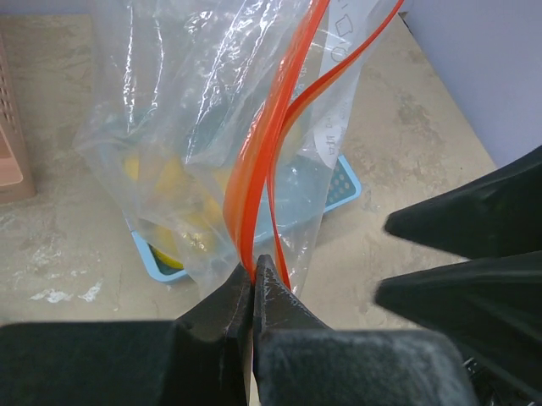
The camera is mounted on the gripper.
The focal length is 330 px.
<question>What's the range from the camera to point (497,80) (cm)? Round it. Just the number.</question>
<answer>69</answer>
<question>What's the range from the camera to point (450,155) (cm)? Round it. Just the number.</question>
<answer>66</answer>
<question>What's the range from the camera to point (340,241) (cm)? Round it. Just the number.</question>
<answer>51</answer>
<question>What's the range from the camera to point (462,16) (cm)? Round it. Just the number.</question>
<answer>72</answer>
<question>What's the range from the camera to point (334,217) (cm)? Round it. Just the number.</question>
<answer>52</answer>
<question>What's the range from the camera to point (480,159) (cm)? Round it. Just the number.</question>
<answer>69</answer>
